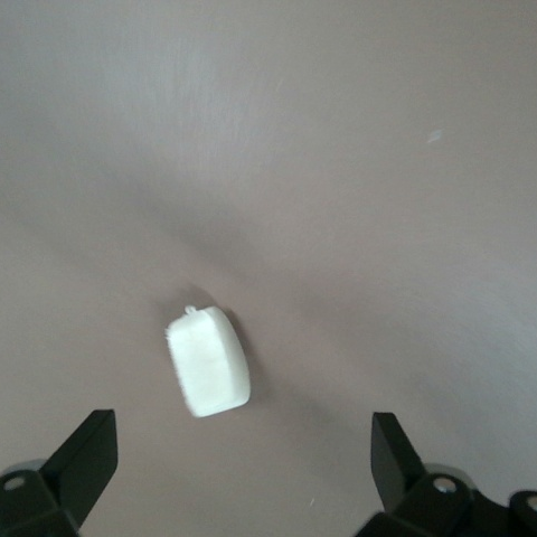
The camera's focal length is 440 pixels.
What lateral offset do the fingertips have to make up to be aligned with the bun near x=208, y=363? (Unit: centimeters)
2.7cm left
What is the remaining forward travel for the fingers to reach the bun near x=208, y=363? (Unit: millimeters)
around 96mm
